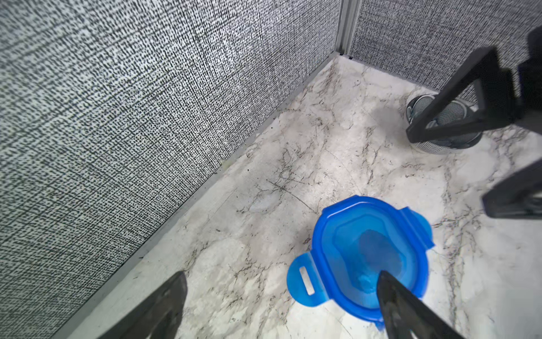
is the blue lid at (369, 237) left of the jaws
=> nope
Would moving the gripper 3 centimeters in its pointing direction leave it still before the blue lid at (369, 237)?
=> yep
